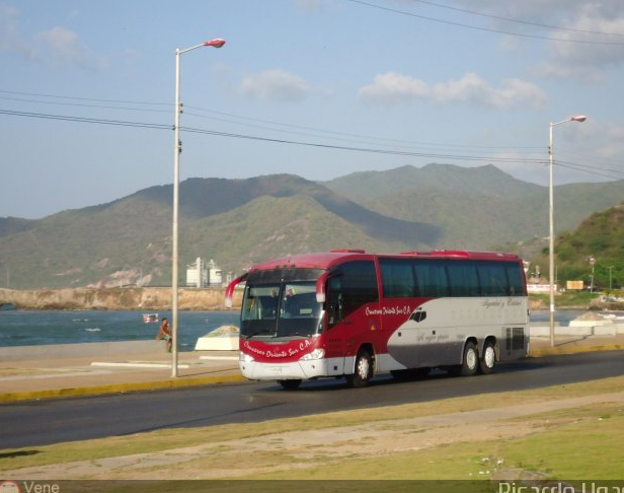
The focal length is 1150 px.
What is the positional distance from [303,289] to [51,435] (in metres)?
10.9

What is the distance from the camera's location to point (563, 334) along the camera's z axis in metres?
61.4

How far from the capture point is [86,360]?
132 ft

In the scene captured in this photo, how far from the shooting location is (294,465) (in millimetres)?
13885

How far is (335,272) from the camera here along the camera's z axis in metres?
28.9

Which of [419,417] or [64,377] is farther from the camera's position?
[64,377]

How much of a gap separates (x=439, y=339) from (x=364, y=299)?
4015 millimetres

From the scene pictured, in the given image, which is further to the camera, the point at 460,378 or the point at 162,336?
the point at 162,336

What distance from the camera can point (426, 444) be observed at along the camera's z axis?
15648 mm

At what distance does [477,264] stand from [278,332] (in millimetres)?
9027

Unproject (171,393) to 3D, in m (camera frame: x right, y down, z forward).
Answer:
(-3.46, 3.61, 28.28)

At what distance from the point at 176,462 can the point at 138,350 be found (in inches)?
1301

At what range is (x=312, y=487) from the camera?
11799mm

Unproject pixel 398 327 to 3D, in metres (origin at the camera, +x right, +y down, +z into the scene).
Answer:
(2.35, 2.19, 31.19)

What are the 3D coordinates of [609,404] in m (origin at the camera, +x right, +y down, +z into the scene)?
(5.63, 2.98, 21.73)

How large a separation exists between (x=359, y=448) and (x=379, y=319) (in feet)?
49.1

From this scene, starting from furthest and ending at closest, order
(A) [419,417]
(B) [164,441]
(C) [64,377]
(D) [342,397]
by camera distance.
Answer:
(C) [64,377], (D) [342,397], (A) [419,417], (B) [164,441]

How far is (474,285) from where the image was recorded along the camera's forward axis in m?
34.6

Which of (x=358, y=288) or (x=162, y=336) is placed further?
(x=162, y=336)

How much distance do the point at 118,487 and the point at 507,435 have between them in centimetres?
636

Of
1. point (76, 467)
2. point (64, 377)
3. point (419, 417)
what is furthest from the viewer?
point (64, 377)

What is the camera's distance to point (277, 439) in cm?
1684

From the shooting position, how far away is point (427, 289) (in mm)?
32648
